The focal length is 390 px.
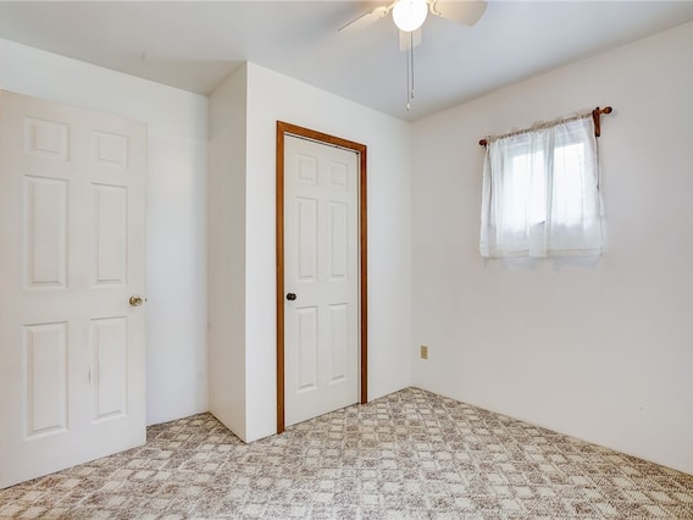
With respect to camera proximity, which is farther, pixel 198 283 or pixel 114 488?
pixel 198 283

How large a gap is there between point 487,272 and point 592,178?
0.92 metres

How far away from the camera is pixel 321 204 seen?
2.88m

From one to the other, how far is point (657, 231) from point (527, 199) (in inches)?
28.2

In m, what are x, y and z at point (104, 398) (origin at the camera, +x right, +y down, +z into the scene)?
(-1.41, 0.80, 2.22)

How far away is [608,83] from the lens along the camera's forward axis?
2366 millimetres

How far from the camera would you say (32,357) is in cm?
199

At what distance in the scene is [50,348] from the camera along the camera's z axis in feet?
6.71

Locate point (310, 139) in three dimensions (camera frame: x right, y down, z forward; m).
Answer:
(-0.26, -0.87, 2.80)

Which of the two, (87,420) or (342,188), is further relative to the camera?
(342,188)

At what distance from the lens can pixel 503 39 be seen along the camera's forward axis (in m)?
2.21

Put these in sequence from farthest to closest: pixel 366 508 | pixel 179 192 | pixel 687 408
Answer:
1. pixel 179 192
2. pixel 687 408
3. pixel 366 508

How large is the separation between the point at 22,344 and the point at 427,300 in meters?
2.78

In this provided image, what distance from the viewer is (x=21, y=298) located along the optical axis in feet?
6.45

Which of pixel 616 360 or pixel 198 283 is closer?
pixel 616 360

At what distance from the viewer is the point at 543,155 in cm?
259

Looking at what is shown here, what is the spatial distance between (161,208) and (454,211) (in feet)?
7.30

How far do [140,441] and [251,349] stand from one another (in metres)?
0.85

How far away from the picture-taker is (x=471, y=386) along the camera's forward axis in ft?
10.1

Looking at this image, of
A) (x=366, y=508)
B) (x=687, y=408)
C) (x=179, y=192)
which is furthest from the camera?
(x=179, y=192)

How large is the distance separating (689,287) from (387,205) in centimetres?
201

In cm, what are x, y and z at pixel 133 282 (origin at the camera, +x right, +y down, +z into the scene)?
(-130, 14, 234)

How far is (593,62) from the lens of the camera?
2417 mm
